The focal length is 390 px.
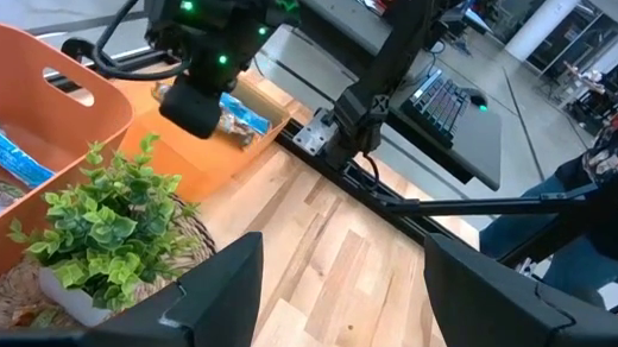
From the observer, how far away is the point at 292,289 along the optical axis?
49.1 centimetres

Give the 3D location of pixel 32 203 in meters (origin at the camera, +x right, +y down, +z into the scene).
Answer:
(-0.205, 0.022, 0.282)

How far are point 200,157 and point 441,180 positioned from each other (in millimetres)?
2299

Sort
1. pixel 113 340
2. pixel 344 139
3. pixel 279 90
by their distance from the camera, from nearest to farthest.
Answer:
pixel 113 340
pixel 344 139
pixel 279 90

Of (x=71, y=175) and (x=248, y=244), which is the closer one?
(x=248, y=244)

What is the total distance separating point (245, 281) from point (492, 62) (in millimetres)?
5897

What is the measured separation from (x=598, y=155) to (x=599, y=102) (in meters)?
4.857

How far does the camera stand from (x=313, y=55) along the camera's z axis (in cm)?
332.3

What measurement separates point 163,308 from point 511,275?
66 millimetres

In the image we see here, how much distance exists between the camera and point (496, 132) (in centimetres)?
116.3

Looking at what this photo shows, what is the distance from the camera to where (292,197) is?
24.26 inches

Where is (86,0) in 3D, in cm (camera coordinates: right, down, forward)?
(-130.9, -101.6, 225.8)

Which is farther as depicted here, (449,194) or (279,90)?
(449,194)

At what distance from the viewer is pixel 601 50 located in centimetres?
477.2

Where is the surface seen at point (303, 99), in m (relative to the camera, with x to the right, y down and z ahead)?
(-0.038, -0.513, 2.679)

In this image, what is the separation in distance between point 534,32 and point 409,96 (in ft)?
16.663

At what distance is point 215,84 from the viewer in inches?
17.47

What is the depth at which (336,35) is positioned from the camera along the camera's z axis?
36.82 inches

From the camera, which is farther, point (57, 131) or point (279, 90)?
point (279, 90)

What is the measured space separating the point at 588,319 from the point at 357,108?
573mm

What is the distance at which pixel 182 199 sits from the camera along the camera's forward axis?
0.505 meters

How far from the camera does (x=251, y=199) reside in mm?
569

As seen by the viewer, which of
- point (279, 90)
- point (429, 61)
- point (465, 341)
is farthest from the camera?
point (429, 61)
